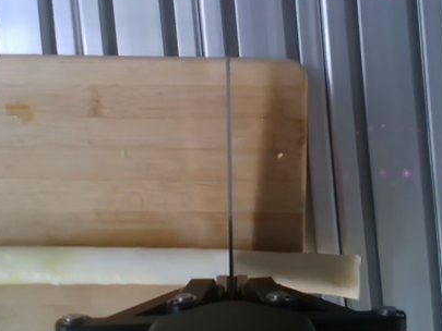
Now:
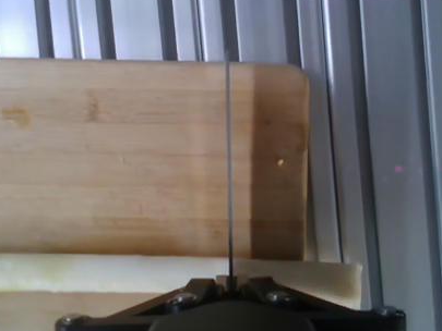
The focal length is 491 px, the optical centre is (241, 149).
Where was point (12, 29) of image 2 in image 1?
[15, 27]
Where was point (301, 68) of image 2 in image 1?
[300, 63]
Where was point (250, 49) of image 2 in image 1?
[250, 45]
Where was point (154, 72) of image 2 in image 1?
[156, 67]
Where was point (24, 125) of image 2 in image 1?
[27, 120]
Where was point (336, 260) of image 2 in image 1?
[335, 252]
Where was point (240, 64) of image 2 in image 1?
[240, 60]
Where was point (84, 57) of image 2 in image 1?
[86, 53]
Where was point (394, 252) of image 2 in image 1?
[392, 244]
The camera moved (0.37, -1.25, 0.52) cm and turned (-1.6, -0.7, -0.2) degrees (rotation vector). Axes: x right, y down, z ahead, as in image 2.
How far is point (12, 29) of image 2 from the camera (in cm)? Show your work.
Same point in image 1: (15, 27)
Lens distortion: small
Without the rotation = (15, 27) rotated by (1.6, 0.7, 0.2) degrees = (21, 12)
Parallax in y = 12 − 29 = -17 px
Pixels from centre = 12 − 149 = -137 px
Depth = (focal length × move down − pixels from centre × move ahead) / parallax = (491 × (-1.25) − (-137) × 0.52) / (-17) = (-613.75 − (-71.24)) / (-17) = -542.51 / (-17) = 31.9 cm
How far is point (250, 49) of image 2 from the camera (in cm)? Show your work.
Same point in image 1: (250, 45)
Lens distortion: small
Without the rotation = (250, 45) rotated by (1.6, 0.7, 0.2) degrees = (256, 31)
Parallax in y = 31 − 49 = -18 px
Pixels from centre = 31 − 149 = -118 px
Depth = (focal length × move down − pixels from centre × move ahead) / parallax = (491 × (-1.25) − (-118) × 0.52) / (-18) = (-613.75 − (-61.36)) / (-18) = -552.39 / (-18) = 30.7 cm
